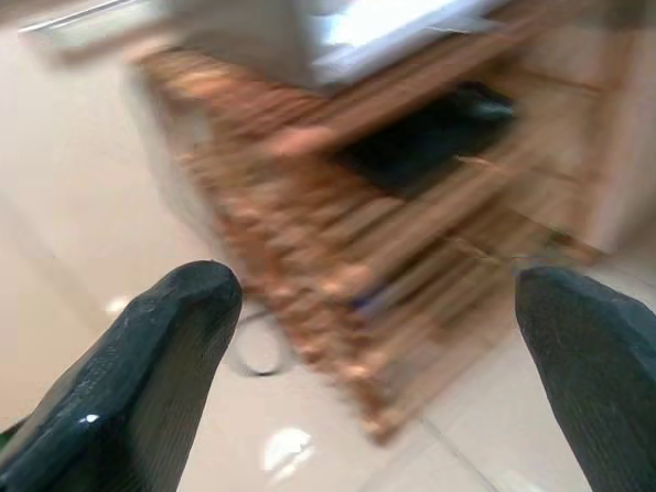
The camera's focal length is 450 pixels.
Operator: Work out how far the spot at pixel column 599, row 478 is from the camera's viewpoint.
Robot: around 73 mm
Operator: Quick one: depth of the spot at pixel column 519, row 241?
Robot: around 872 mm
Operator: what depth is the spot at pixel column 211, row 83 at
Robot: around 549 mm
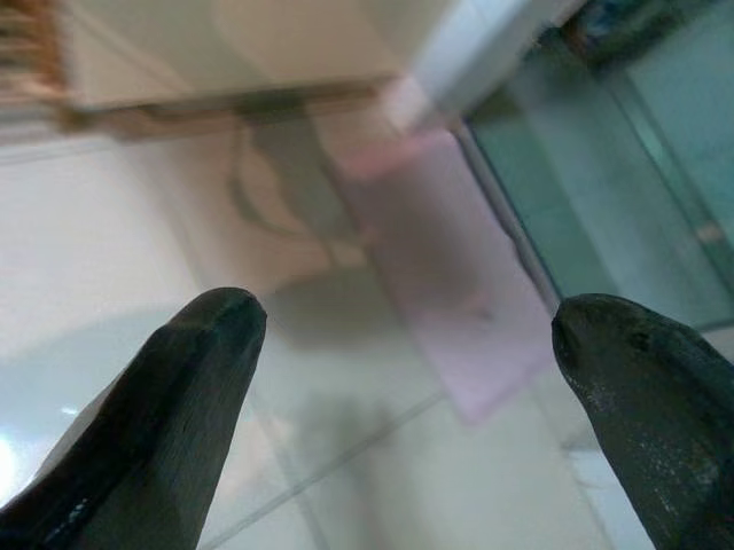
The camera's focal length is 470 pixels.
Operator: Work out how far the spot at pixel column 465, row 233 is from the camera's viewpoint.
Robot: around 945 mm
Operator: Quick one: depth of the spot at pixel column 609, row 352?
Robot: around 80 mm
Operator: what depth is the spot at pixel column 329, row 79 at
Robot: around 831 mm
